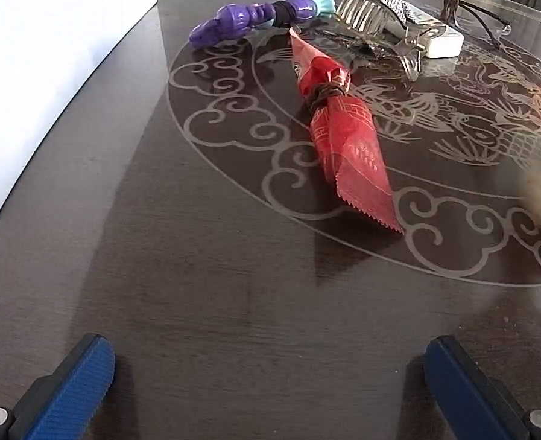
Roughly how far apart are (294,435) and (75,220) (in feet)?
0.420

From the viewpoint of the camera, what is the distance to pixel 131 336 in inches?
4.74

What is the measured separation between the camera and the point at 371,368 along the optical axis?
0.114 meters

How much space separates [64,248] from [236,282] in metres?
0.078

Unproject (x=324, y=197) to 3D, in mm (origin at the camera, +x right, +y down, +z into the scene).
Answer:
(23, -10, 161)

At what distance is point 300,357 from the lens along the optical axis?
4.61 inches

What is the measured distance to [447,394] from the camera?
93 millimetres

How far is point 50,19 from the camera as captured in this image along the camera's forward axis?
0.557ft

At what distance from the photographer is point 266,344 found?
0.394ft

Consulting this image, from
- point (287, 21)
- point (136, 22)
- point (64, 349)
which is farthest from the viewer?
point (136, 22)

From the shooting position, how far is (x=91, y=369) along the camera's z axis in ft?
0.310

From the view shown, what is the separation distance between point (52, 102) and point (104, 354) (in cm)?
16.6

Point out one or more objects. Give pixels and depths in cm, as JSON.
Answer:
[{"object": "red foil snack packet", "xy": [345, 133], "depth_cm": 14.1}]

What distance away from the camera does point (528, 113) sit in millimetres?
217

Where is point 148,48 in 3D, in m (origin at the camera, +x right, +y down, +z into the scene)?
(-0.096, -0.135, 0.260)

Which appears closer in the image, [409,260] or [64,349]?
[64,349]

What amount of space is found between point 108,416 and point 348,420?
0.078 m

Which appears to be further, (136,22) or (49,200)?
(136,22)
